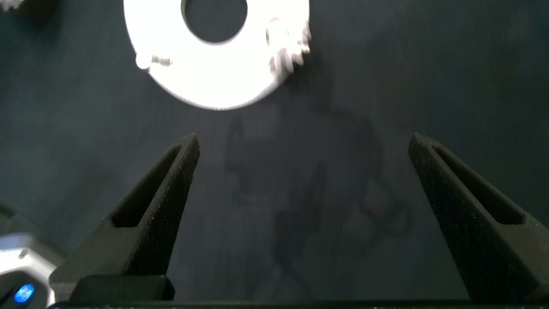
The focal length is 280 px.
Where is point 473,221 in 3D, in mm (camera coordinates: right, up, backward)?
(59, -20, -83)

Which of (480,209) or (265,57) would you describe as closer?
(480,209)

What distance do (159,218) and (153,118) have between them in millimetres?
177

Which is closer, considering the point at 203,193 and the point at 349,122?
the point at 349,122

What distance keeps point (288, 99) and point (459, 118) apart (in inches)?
5.29

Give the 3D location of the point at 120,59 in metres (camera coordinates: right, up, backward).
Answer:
(-0.130, 0.079, -0.229)

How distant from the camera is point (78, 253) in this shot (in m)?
0.07

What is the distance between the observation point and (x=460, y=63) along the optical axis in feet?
0.68

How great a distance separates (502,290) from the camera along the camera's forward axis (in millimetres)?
73

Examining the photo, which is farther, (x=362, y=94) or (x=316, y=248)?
(x=316, y=248)

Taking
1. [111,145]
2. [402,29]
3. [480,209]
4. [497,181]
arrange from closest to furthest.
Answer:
[480,209] < [402,29] < [497,181] < [111,145]

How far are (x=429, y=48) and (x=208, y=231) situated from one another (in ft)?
0.79

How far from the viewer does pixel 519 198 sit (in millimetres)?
229

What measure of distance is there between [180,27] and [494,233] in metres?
0.22

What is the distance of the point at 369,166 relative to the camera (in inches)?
9.19

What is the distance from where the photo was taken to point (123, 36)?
0.22 meters

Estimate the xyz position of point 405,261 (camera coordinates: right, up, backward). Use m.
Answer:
(0.117, -0.098, -0.254)

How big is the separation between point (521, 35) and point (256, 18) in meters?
0.19

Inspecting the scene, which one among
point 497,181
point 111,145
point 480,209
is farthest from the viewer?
point 111,145

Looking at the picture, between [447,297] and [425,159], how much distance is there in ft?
0.72

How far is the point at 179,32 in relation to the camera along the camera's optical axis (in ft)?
0.69

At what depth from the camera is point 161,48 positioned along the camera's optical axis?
21.4 cm

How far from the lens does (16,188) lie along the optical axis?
0.896ft
